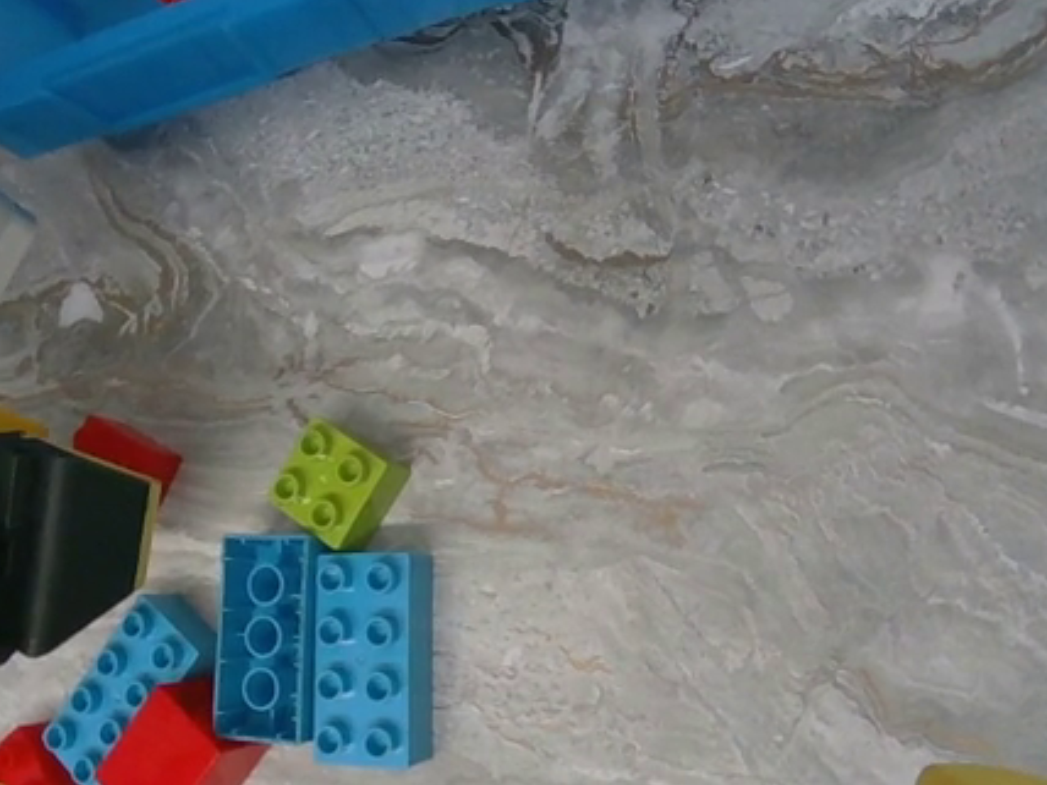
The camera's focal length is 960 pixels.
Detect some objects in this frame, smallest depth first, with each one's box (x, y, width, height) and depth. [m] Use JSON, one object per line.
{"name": "blue toy brick", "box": [313, 553, 120, 217], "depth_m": 0.285}
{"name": "blue toy brick", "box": [213, 536, 110, 207], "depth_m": 0.298}
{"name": "green toy brick", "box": [272, 418, 137, 132], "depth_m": 0.300}

